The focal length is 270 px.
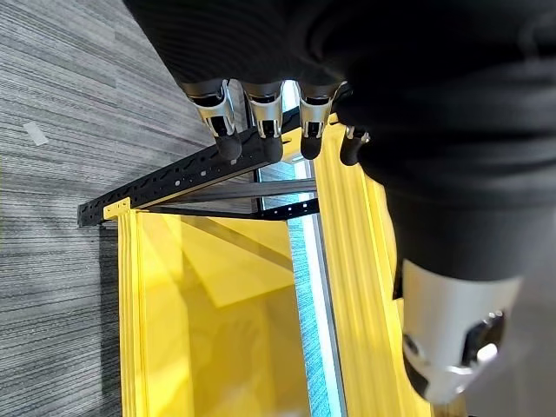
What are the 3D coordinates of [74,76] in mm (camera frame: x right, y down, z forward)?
(-402, -282, 522)

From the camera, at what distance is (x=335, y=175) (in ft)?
0.78

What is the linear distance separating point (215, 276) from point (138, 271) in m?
0.15

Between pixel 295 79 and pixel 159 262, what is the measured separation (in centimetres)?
41.6

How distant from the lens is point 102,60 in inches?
22.13

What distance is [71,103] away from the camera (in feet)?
1.70

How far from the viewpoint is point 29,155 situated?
46.4 cm

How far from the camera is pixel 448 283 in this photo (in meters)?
0.06

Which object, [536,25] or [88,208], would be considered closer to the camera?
[536,25]

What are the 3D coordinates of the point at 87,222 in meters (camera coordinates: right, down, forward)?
(-0.355, -0.001, 0.493)

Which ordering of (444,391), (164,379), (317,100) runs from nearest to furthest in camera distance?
(444,391) < (317,100) < (164,379)

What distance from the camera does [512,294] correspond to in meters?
0.06

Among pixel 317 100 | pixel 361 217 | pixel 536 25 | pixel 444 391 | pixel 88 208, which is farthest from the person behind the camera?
pixel 88 208

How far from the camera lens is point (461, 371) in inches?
2.85

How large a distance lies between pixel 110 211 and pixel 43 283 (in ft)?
0.58

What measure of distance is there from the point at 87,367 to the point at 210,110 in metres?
0.58

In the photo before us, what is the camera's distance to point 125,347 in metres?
0.40

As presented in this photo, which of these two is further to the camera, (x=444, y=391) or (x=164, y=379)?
(x=164, y=379)

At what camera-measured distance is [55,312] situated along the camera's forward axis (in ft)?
1.54

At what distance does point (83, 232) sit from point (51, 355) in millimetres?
216

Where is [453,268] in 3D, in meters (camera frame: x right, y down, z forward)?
(0.037, 0.010, 0.059)

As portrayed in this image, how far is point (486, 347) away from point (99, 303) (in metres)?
0.62

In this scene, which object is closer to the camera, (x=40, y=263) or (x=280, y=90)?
(x=280, y=90)
